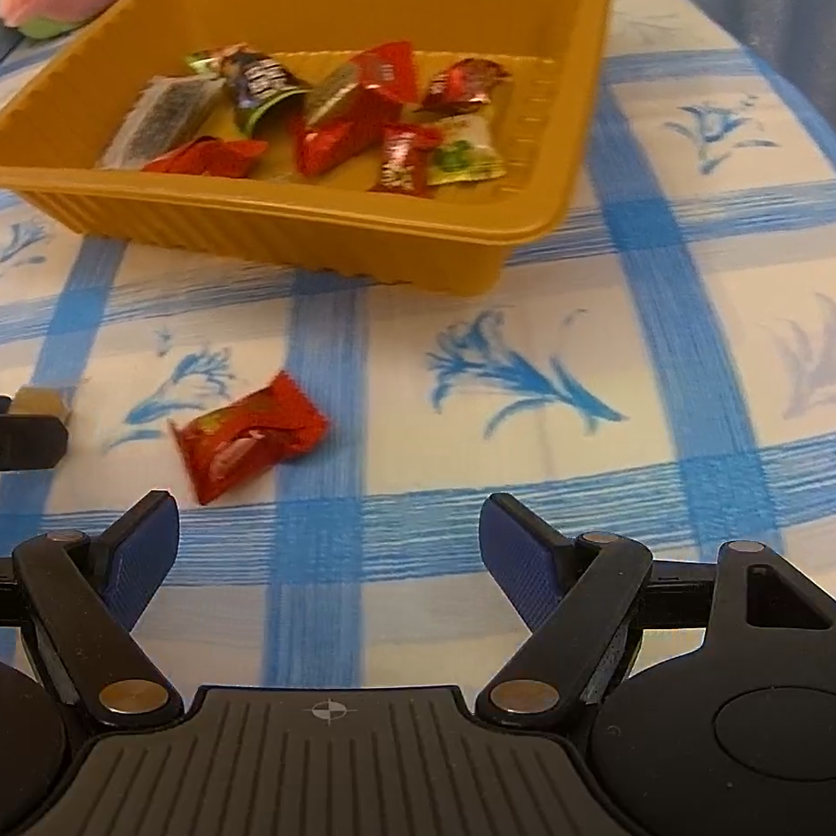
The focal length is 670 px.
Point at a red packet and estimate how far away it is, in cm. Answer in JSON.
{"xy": [228, 446], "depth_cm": 20.0}
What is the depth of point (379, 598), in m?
0.17
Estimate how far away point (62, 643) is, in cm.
6.5
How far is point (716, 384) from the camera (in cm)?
18.3
